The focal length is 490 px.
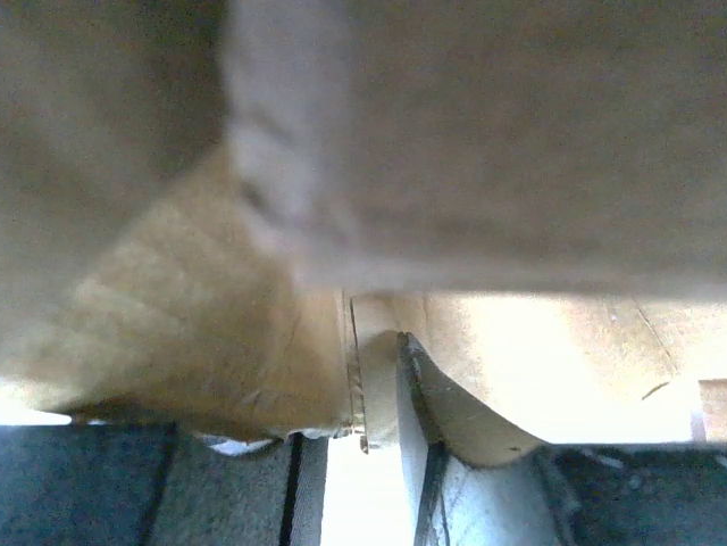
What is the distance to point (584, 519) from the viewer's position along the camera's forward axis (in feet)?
0.10

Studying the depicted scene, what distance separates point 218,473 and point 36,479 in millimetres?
12

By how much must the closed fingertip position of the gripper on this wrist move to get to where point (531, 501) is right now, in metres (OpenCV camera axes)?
(0.010, -0.005, -0.118)

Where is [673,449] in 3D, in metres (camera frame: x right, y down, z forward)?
(0.022, 0.012, 0.034)

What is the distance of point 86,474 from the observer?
32mm

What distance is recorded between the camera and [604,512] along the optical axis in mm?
30

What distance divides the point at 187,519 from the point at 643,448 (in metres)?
0.03

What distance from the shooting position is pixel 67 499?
3.1 centimetres

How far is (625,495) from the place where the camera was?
3.1 cm

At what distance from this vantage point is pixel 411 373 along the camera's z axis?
112mm

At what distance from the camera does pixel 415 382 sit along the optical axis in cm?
10.1

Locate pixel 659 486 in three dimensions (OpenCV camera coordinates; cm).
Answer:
(1.9, 1.4, 3.2)

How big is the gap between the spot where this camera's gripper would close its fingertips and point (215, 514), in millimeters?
119

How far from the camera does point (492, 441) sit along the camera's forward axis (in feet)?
0.11

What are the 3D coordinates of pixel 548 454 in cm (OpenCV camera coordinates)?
(1.2, 1.2, 3.3)

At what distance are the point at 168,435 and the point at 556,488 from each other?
0.086 feet

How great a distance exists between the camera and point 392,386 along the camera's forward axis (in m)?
0.10
